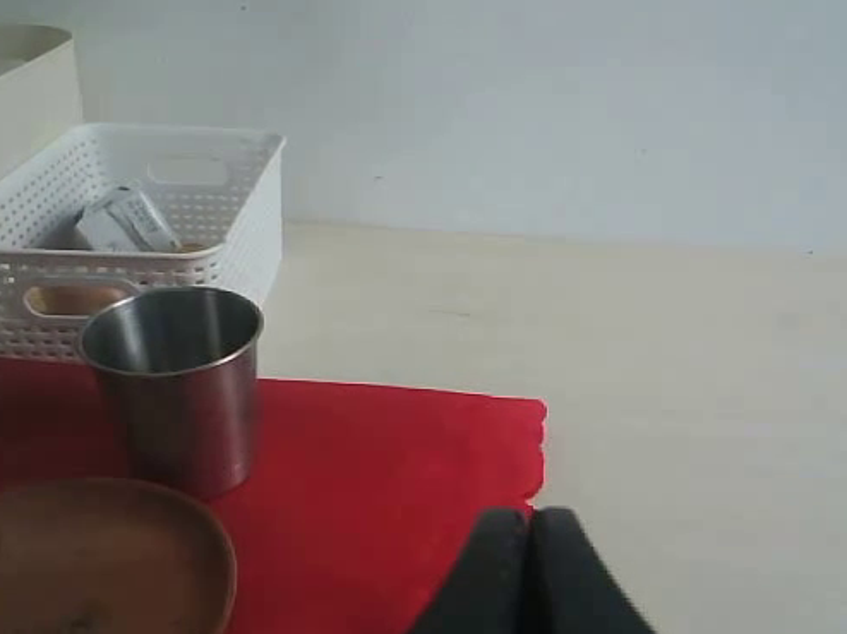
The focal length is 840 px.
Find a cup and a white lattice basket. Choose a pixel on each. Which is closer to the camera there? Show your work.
Cup: at (172, 352), depth: about 41.7 cm
White lattice basket: at (210, 179), depth: about 62.7 cm
Depths: 41.7 < 62.7
Closer: cup
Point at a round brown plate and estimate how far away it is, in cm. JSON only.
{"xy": [103, 574], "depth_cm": 34.8}
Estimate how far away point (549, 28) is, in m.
0.611
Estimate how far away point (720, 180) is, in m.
0.666
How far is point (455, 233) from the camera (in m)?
0.700
